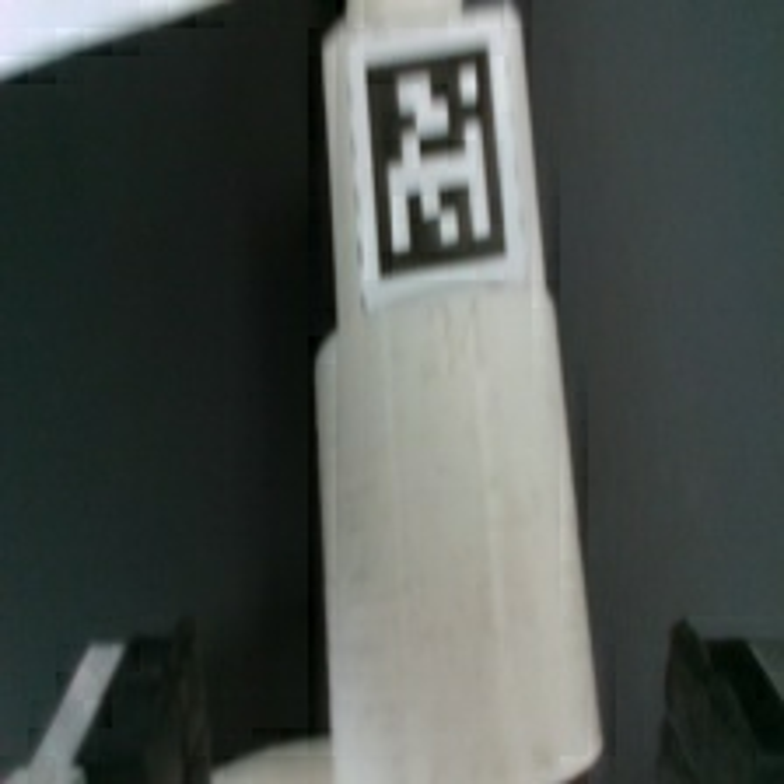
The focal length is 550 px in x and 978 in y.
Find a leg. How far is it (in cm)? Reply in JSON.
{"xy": [439, 421], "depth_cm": 7.5}
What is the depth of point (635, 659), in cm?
12.1
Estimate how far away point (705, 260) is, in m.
0.125
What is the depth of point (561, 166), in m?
0.123
